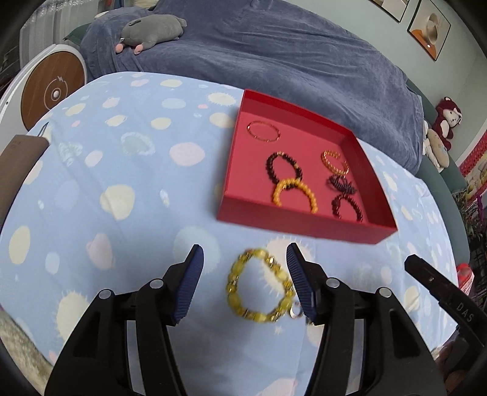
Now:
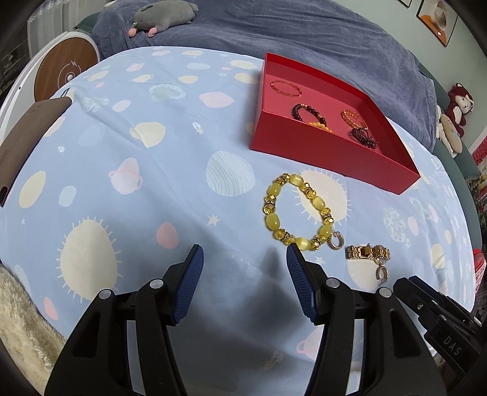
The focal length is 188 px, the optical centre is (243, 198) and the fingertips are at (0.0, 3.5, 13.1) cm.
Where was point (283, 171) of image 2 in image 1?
[248, 247]
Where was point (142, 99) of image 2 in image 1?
[113, 151]
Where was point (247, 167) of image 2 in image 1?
[213, 243]
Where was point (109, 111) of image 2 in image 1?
[81, 166]
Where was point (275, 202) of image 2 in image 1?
[237, 281]
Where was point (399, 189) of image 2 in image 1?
[375, 240]
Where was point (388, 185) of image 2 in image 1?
[362, 240]
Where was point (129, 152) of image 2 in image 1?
[101, 224]
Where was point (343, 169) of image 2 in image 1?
[313, 234]
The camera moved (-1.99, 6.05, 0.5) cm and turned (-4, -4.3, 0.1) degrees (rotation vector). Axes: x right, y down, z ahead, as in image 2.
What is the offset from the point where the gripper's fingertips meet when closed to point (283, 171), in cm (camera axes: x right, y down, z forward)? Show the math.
Match in image 1: (248, 247)
Lens distortion: small
Corrected for the turn = (248, 247) rotated by (4, 4.3, -0.1) degrees = (262, 233)
Shift in y = 233 - 171 = 62 px
Pixels from centre = 233 - 198 = 35 px
Depth = (focal length · move down - pixels from centre · move ahead) / shift = (188 · 6.05 - 35 · 0.5) / 62 = (1137.4 - 17.5) / 62 = 1119.9 / 62 = 18.1 cm
Right of the camera = (x - centre x) · depth / focal length = (283 - 243) · 18.1 / 188 = 3.9 cm
Down from the camera = (y - centre y) · depth / focal length = (171 - 198) · 18.1 / 188 = -2.6 cm
Offset = (right, down, depth) - fingertips = (3.9, -2.6, 18.1) - (0.0, 3.5, 13.1) = (3.9, -6.1, 5.0) cm
Between the fingers? no
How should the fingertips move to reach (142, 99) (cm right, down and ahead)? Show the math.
Match in image 1: (113, 151)
Lens distortion: too large to triangulate
Depth ≈ 20.5 cm
Right of the camera ≈ -14.0 cm
Down from the camera ≈ -13.6 cm
Offset = (right, down, depth) - fingertips = (-14.0, -13.6, 20.5) - (0.0, 3.5, 13.1) = (-14.0, -17.1, 7.4) cm
Between the fingers? no
